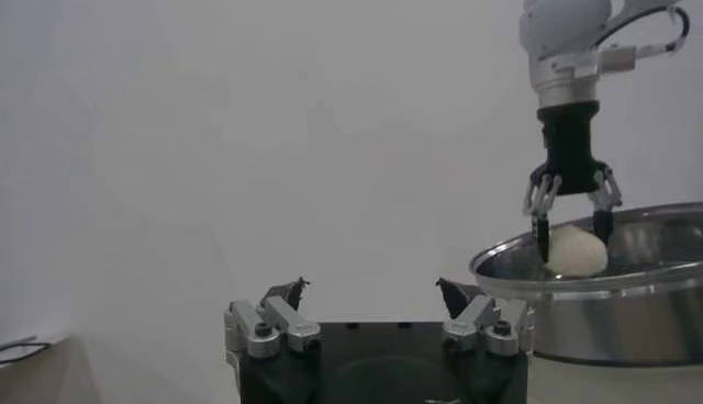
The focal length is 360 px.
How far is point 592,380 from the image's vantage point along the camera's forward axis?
303 millimetres

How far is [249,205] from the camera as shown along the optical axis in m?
0.654

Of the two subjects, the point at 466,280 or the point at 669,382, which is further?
the point at 466,280

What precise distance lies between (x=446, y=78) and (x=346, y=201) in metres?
0.296

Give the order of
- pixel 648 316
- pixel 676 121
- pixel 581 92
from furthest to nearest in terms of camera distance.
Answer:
pixel 676 121 → pixel 581 92 → pixel 648 316

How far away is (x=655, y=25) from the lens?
0.723 metres

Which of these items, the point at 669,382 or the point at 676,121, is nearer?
the point at 669,382

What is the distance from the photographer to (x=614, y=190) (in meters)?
0.419

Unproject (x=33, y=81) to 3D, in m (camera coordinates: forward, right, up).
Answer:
(0.612, -0.547, 0.208)

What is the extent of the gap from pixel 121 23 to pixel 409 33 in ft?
1.658

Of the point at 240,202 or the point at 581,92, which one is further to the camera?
the point at 240,202

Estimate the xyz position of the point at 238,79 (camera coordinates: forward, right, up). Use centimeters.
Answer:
(63.9, -20.3, 21.9)

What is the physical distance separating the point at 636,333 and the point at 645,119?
0.642 metres

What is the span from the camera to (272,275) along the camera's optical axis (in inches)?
26.07

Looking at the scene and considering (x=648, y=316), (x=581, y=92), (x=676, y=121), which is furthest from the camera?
(x=676, y=121)

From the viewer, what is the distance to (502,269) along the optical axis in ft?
1.570

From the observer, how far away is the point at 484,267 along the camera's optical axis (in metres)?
0.464

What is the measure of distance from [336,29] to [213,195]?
373 mm

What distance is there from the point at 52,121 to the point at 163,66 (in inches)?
8.36

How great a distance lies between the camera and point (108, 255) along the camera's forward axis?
2.093ft

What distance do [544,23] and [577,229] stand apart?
242 mm

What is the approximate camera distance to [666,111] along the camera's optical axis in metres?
0.731

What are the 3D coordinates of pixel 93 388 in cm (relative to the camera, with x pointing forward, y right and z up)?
(64.4, -46.7, -33.2)
